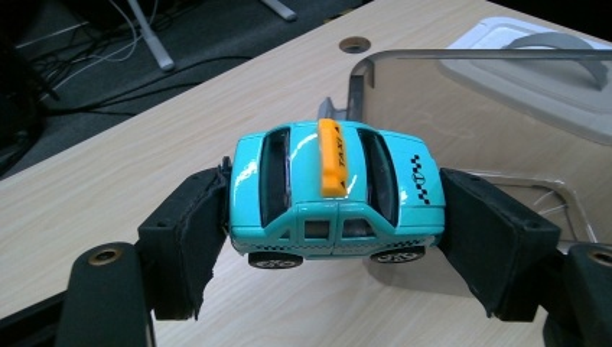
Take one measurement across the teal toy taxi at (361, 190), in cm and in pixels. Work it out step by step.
True size ≈ 6.0 cm
Edge pixels: (230, 197), (440, 186)
Size in the image = √((440 - 230)² + (197 - 186)²) = 210 px
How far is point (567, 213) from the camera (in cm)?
28.6
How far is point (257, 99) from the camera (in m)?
0.428
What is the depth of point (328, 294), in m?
0.265
